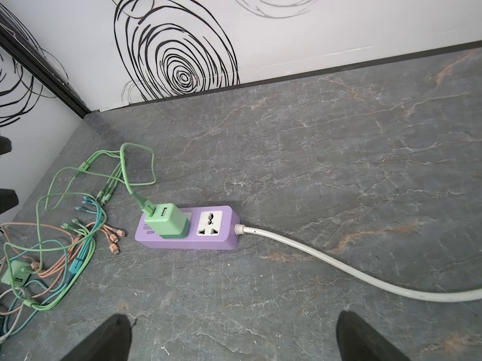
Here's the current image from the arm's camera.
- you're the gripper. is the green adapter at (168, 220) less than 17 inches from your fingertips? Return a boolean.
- true
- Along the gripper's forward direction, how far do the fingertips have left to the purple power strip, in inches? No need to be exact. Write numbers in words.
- seven inches
